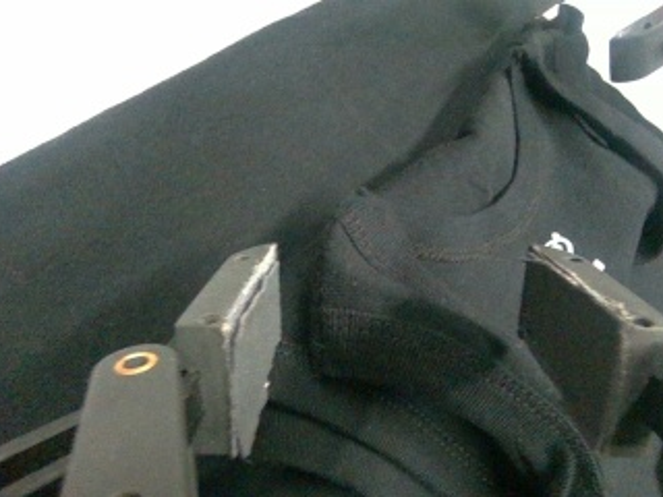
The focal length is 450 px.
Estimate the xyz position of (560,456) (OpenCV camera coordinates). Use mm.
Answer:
(51, 47, 97)

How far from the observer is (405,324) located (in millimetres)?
116

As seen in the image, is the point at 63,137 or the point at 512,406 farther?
the point at 63,137

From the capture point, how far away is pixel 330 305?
120 mm

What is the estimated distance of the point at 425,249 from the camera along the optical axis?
0.14 meters

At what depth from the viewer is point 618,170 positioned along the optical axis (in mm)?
195

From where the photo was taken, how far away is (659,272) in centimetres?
20.7

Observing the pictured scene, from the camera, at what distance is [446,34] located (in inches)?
8.77

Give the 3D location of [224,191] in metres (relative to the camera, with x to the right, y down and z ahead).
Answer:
(-0.034, -0.018, 0.145)

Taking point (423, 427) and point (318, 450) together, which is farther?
point (423, 427)

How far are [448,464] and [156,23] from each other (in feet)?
0.58

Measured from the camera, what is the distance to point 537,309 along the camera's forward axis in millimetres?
94

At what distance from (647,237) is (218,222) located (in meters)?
0.20

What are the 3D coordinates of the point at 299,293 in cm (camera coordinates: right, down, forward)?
(-0.9, 1.2, 12.4)

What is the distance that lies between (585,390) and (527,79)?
0.17m

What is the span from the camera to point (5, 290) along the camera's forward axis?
11.3 centimetres

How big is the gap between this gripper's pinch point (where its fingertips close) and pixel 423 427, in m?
0.04

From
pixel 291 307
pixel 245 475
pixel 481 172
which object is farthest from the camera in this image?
pixel 481 172

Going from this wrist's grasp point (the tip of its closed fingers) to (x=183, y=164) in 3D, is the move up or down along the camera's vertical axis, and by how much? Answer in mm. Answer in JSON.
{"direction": "up", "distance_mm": 34}

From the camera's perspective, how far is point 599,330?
2.86 inches

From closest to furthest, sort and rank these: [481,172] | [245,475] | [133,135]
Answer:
1. [245,475]
2. [133,135]
3. [481,172]

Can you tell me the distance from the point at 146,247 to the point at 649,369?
120 millimetres

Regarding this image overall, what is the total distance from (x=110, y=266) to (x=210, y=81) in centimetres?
7.1

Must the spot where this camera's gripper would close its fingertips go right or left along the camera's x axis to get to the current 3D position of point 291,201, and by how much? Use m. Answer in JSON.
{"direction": "left", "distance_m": 0.031}

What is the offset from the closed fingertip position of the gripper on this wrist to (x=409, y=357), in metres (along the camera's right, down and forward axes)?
(0.003, 0.020, 0.002)

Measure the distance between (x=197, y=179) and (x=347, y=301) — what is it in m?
0.06

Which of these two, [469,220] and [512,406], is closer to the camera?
[512,406]
